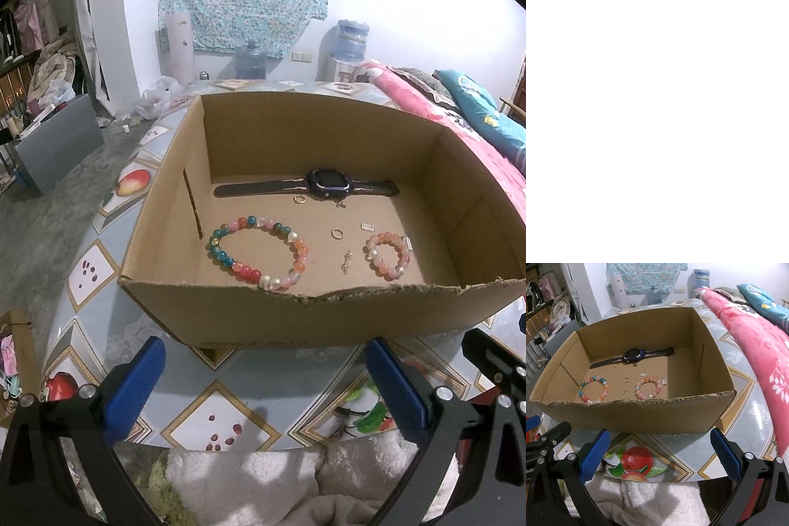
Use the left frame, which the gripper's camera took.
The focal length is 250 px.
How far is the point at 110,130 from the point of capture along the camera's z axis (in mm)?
1385

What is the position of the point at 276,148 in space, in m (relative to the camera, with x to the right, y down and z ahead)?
(0.016, -0.137, 0.275)

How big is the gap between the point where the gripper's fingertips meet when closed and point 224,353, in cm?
7.5

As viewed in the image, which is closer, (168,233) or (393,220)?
(168,233)

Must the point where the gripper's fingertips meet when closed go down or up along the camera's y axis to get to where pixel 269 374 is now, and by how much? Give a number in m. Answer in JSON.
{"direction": "down", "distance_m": 0.048}

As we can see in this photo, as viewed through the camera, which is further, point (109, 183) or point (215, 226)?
point (109, 183)

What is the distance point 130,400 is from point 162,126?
1.565ft

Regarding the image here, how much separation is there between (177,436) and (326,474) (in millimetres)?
124

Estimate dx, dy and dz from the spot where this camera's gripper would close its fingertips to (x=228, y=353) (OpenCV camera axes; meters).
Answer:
(-0.028, 0.033, 0.060)

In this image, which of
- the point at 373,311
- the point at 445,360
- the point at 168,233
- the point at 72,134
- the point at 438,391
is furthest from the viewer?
the point at 72,134

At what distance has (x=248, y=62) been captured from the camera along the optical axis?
5.182 feet

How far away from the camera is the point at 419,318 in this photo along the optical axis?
0.136 meters

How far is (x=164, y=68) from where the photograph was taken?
4.928ft

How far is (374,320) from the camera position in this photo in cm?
13.3

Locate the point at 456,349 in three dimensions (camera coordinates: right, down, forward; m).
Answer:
(0.200, 0.086, 0.187)

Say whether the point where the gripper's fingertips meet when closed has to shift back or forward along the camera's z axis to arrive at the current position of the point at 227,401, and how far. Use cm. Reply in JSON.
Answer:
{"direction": "forward", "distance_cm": 3.9}

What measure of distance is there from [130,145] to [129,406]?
1599 mm

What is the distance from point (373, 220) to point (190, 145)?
0.215 m

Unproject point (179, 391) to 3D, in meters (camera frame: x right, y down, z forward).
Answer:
(-0.067, 0.101, 0.170)

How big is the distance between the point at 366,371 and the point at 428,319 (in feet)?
0.233

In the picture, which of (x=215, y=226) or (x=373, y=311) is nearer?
(x=373, y=311)

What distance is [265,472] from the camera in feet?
0.460

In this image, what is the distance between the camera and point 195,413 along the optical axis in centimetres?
16.2

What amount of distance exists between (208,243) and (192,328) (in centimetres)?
12.2

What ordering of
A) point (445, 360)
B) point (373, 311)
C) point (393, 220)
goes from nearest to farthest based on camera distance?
point (373, 311)
point (445, 360)
point (393, 220)

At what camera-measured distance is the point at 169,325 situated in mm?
140

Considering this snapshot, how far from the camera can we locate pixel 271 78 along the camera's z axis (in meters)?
1.734
